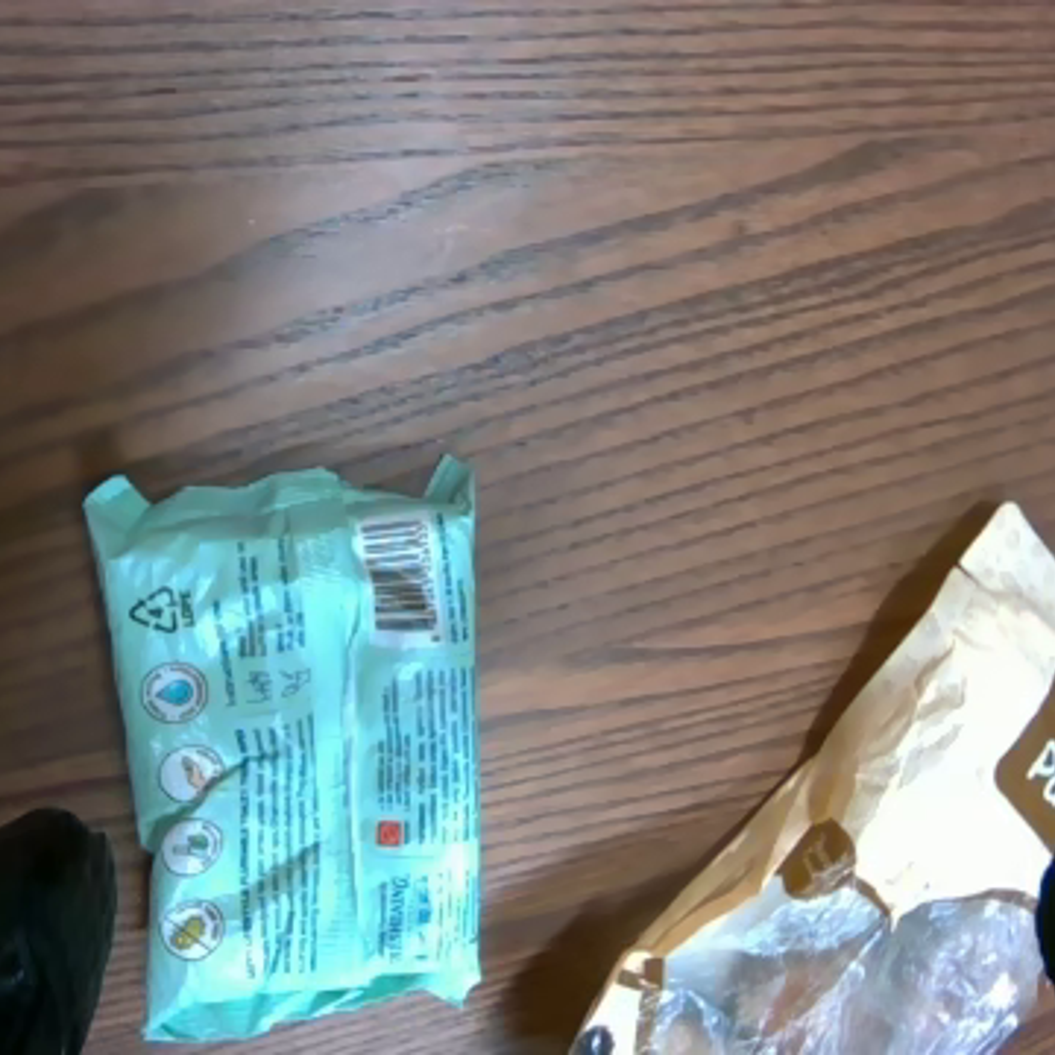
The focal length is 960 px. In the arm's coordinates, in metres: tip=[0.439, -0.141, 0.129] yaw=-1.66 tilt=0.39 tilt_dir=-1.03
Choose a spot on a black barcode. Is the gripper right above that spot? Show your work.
Black barcode: at (397, 540)
Where the gripper would land: (378, 573)
Error right in the image: about 0.005 m
Error up in the image: about 0.005 m
Image right, in the arm's axes = (cos(yaw), sin(yaw)) = (cos(-1.66), sin(-1.66)) = (-0.089, -0.996)
Image up, in the arm's axes = (-sin(yaw), cos(yaw)) = (0.996, -0.089)
Move = error right * image right + error up * image up = 0.005 * (-0.089, -0.996) + 0.005 * (0.996, -0.089) = (0.005, -0.005) m
Goal = tip + move = (0.439, -0.141) + (0.005, -0.005) = (0.444, -0.146) m
Distance to move = sqrt(0.005^2 + (-0.005)^2) = 0.007 m
Lined up (within 0.02 m)? 0.007 < 0.02, so yes
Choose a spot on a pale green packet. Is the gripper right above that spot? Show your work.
Pale green packet: at (288, 584)
Where the gripper would land: (378, 573)
Error right in the image: about -0.018 m
Error up in the image: about -0.002 m
Image right, in the arm's axes = (cos(yaw), sin(yaw)) = (cos(-1.66), sin(-1.66)) = (-0.089, -0.996)
Image up, in the arm's axes = (-sin(yaw), cos(yaw)) = (0.996, -0.089)
Move = error right * image right + error up * image up = -0.018 * (-0.089, -0.996) + (-0.002) * (0.996, -0.089) = (0.000, 0.018) m
Goal = tip + move = (0.439, -0.141) + (0.000, 0.018) = (0.439, -0.123) m
Distance to move = sqrt(0.000^2 + 0.018^2) = 0.018 m
Lined up (within 0.02 m)? 0.018 < 0.02, so yes
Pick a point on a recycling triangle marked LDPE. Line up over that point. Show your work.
Recycling triangle marked LDPE: at (156, 611)
Where the gripper would land: (378, 573)
Error right in the image: about -0.044 m
Error up in the image: about -0.005 m
Image right, in the arm's axes = (cos(yaw), sin(yaw)) = (cos(-1.66), sin(-1.66)) = (-0.089, -0.996)
Image up, in the arm's axes = (-sin(yaw), cos(yaw)) = (0.996, -0.089)
Move = error right * image right + error up * image up = -0.044 * (-0.089, -0.996) + (-0.005) * (0.996, -0.089) = (-0.001, 0.044) m
Goal = tip + move = (0.439, -0.141) + (-0.001, 0.044) = (0.438, -0.097) m
Distance to move = sqrt((-0.001)^2 + 0.044^2) = 0.044 m
Lined up to begin with (within 0.02 m)? 0.044 >= 0.02, so no
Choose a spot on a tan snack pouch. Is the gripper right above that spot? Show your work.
Tan snack pouch: at (839, 948)
Where the gripper would land: (378, 573)
Error right in the image: about 0.122 m
Error up in the image: about -0.116 m
Image right, in the arm's axes = (cos(yaw), sin(yaw)) = (cos(-1.66), sin(-1.66)) = (-0.089, -0.996)
Image up, in the arm's axes = (-sin(yaw), cos(yaw)) = (0.996, -0.089)
Move = error right * image right + error up * image up = 0.122 * (-0.089, -0.996) + (-0.116) * (0.996, -0.089) = (-0.126, -0.111) m
Goal = tip + move = (0.439, -0.141) + (-0.126, -0.111) = (0.313, -0.252) m
Distance to move = sqrt((-0.126)^2 + (-0.111)^2) = 0.168 m
Lined up (within 0.02 m)? 0.168 >= 0.02, so no
